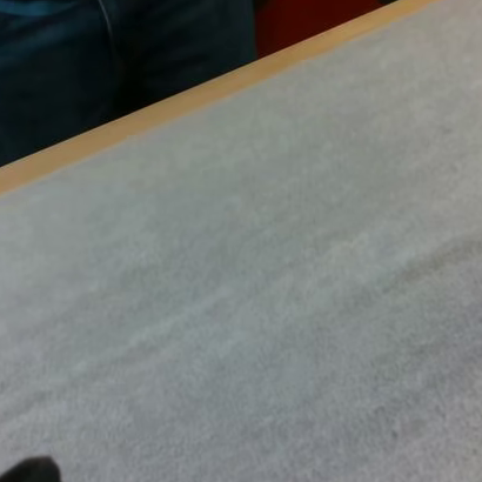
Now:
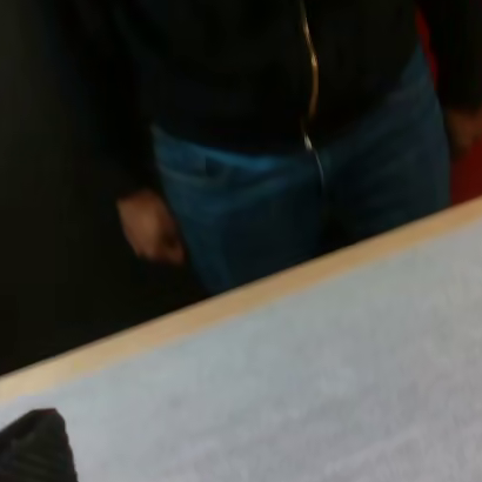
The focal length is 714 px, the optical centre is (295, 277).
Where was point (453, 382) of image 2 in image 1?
[262, 238]
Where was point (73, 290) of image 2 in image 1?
out of view
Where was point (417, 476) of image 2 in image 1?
[228, 335]
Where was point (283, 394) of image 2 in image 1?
[79, 267]
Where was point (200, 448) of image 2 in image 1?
out of view
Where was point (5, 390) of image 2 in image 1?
out of view
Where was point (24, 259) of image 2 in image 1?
out of view
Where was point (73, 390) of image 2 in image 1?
out of view
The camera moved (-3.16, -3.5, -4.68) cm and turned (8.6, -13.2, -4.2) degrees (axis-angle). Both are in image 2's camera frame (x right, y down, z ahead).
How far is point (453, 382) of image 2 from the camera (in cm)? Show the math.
In image 1: (262, 238)
Lens distortion: small
Without the rotation = (262, 238) rotated by (-8.6, 13.2, 4.2) degrees = (427, 350)
Parallax in y = 350 - 382 = -32 px
Pixels from centre = 350 - 277 = 73 px
Depth = (focal length * move down - pixels from centre * move ahead) / parallax = (714 * (-3.5) - 73 * (-4.68)) / (-32) = (-2499 - (-341.64)) / (-32) = -2157.36 / (-32) = 67.4 cm
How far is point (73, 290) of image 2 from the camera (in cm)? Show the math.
In image 1: out of view, so can't triangulate
Depth by eye ~ 135.4 cm
